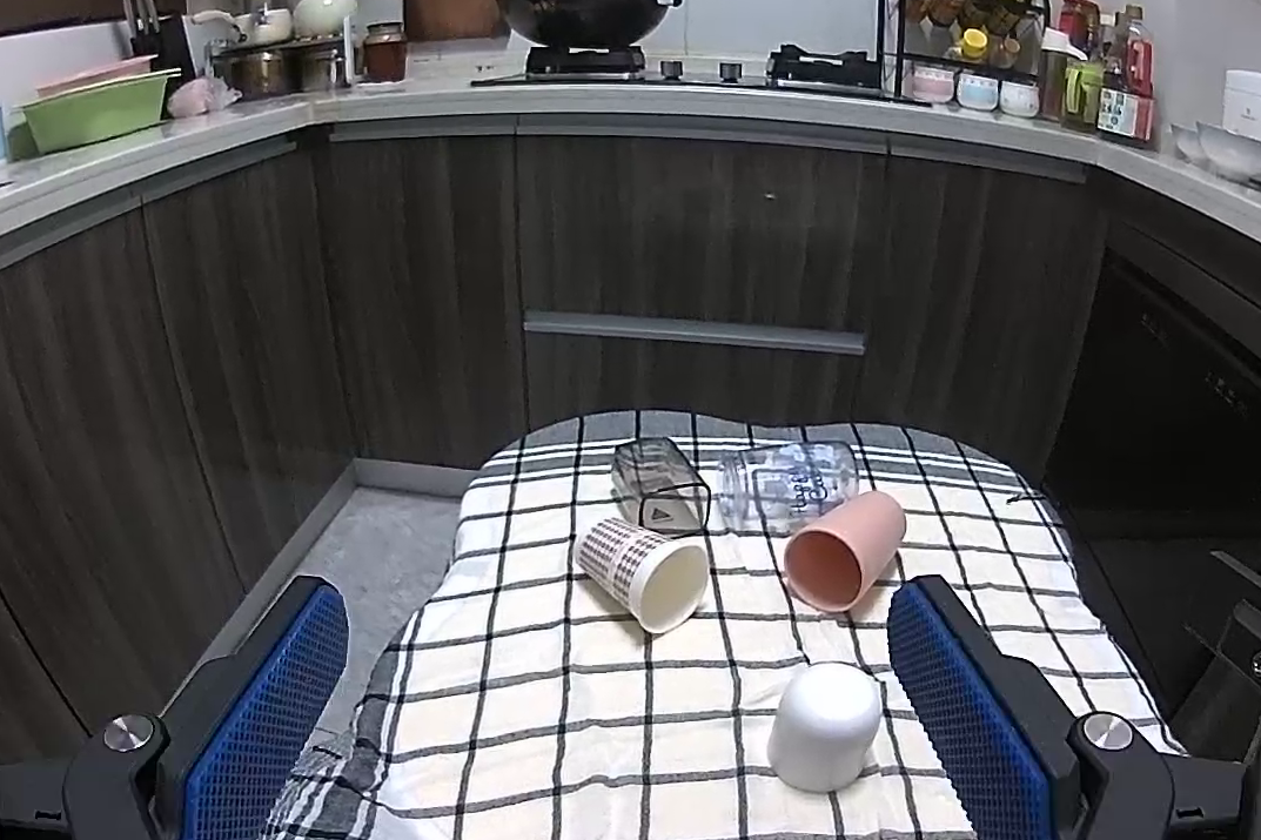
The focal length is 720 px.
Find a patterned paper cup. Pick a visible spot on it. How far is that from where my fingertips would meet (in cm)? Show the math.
Where the fingertips would meet: pixel (616, 573), depth ~ 13.1 cm
Patterned paper cup: pixel (644, 572), depth ~ 50.5 cm
Forward = object depth - fingertip depth = 50.5 - 13.1 = 37.4 cm
Right of the fingertips ~ 1.9 cm
Down from the fingertips ~ 9.9 cm
Distance = sqrt(forward**2 + right**2 + down**2) = sqrt(37.4**2 + 1.9**2 + 9.9**2) = 38.7 cm
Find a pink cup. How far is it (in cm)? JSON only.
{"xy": [844, 552], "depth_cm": 56.5}
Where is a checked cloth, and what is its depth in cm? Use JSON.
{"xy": [579, 822], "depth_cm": 37.7}
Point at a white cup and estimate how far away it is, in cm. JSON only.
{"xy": [826, 725], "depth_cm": 37.5}
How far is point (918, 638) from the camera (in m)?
0.10
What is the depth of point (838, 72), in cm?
116.9
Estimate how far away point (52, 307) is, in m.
0.63
